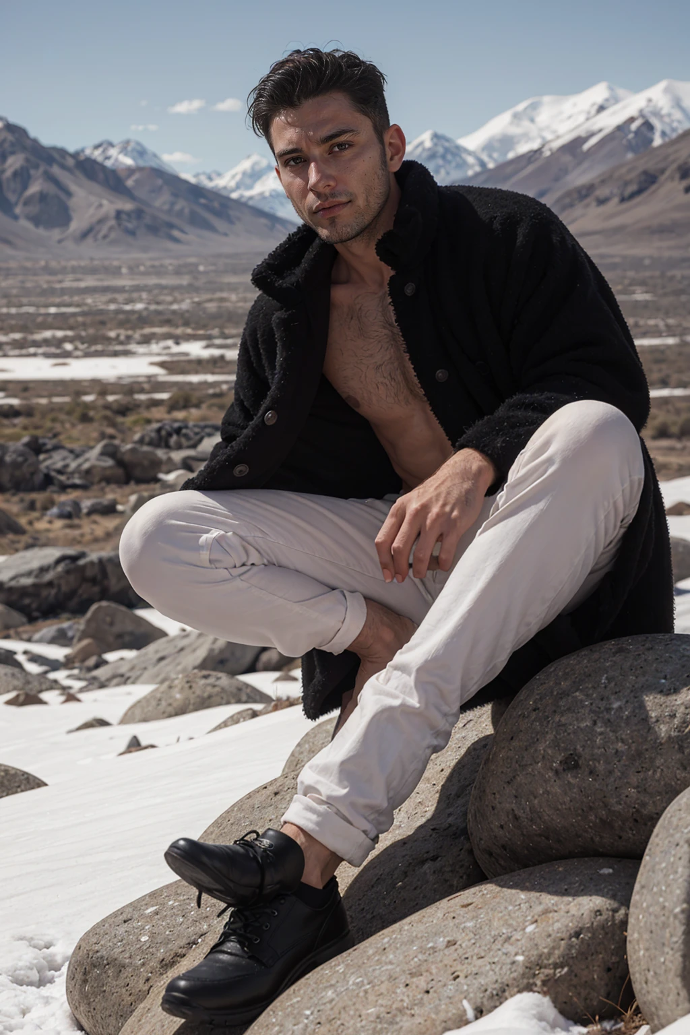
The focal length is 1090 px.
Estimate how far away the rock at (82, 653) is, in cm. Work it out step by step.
Edges: (64, 663), (99, 645)
Real span ≈ 29.6 cm
Span in pixels = sqrt((99 - 64)^2 + (663 - 645)^2) = 39 px
Distance = focal length * real span / span in pixels = 1090 * 29.6 / 39 = 827.3 cm
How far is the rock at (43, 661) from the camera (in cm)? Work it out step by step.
Edges: (22, 653), (63, 665)
Real span ≈ 31.8 cm
Span in pixels = sqrt((63 - 22)^2 + (665 - 653)^2) = 43 px
Distance = focal length * real span / span in pixels = 1090 * 31.8 / 43 = 806.1 cm
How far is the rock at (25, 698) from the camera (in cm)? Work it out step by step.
Edges: (5, 703), (43, 699)
Real span ≈ 21.8 cm
Span in pixels = sqrt((43 - 5)^2 + (703 - 699)^2) = 38 px
Distance = focal length * real span / span in pixels = 1090 * 21.8 / 38 = 625.3 cm
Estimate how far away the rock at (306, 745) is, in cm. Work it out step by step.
Edges: (281, 771), (336, 721)
Real span ≈ 21.5 cm
Span in pixels = sqrt((336 - 281)^2 + (771 - 721)^2) = 74 px
Distance = focal length * real span / span in pixels = 1090 * 21.5 / 74 = 316.7 cm
